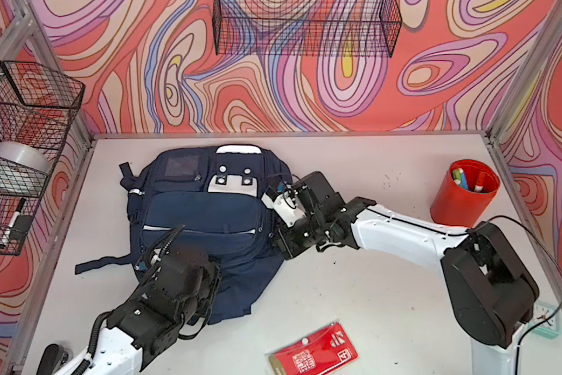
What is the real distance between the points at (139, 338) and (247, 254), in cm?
33.2
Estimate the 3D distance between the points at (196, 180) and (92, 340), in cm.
51.3
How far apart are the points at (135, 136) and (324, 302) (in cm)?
74.4
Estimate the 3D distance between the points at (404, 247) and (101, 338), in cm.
42.6
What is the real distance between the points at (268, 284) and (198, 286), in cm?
29.2
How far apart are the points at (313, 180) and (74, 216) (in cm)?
64.7
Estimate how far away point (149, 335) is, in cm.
56.2
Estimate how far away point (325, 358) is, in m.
0.84
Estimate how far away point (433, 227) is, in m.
0.59
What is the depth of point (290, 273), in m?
0.97
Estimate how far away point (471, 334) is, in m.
0.55
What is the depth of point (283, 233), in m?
0.83
